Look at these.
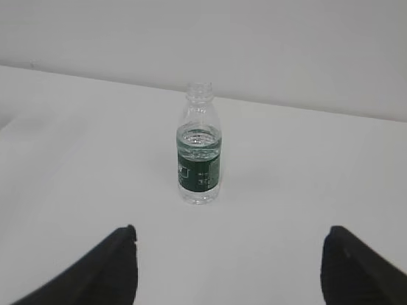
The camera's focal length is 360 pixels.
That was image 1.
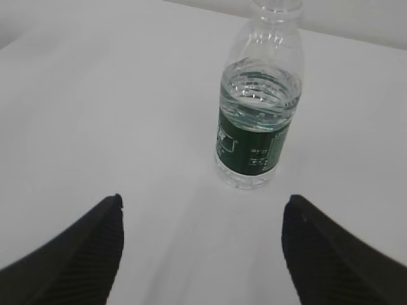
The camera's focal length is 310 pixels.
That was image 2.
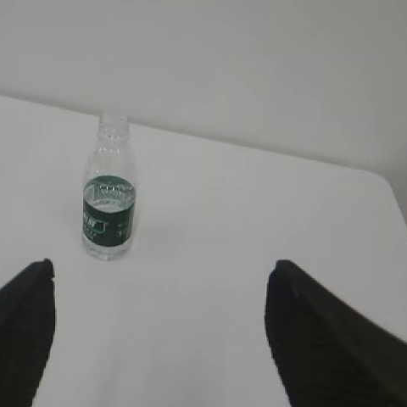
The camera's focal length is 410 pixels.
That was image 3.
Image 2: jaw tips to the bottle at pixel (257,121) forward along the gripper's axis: 11 cm
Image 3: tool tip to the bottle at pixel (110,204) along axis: 29 cm
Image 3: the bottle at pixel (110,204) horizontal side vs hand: left
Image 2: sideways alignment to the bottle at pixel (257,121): right by 4 cm
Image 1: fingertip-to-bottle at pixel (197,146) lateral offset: left by 3 cm
